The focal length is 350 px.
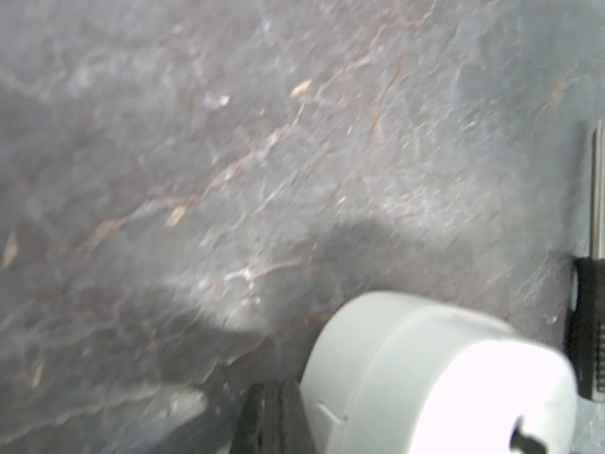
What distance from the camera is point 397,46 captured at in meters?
0.115

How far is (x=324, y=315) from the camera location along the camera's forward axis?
11.1 cm

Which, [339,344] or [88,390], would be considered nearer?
[88,390]

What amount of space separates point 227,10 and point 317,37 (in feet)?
0.091

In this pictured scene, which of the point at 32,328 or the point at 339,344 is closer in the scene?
the point at 32,328

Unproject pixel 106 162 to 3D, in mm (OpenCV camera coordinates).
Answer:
(-42, -13, 70)

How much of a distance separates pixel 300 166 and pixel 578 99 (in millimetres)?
180

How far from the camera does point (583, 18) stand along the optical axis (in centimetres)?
18.9

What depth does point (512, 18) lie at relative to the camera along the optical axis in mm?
152

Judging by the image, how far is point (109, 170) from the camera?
0.231 feet

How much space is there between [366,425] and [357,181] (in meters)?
0.064

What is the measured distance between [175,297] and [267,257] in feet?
0.087

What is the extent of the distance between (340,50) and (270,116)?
0.031 m

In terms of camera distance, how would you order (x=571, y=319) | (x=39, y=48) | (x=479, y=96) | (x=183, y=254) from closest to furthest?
(x=39, y=48) → (x=183, y=254) → (x=479, y=96) → (x=571, y=319)

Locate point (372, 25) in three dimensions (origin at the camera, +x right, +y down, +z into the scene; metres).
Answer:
(0.021, -0.059, 0.108)

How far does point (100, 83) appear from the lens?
67mm

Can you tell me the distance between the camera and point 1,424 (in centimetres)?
6.5

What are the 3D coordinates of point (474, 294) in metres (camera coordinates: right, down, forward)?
(0.072, 0.026, 0.158)

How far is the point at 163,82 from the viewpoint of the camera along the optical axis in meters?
0.075

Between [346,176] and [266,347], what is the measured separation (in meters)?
0.054

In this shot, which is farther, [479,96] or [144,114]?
[479,96]

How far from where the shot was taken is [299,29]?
0.093 metres

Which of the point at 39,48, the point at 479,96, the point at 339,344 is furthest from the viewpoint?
the point at 479,96
